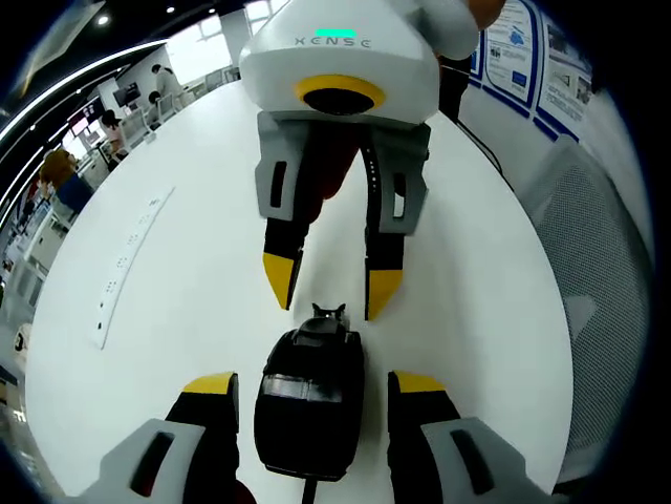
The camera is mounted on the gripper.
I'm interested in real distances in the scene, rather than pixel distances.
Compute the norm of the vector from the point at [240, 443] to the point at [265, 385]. 11.0cm
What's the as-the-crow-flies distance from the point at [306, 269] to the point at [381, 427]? 14.7cm
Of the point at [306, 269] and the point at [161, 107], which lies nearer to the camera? the point at [306, 269]
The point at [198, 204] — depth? 27.8cm
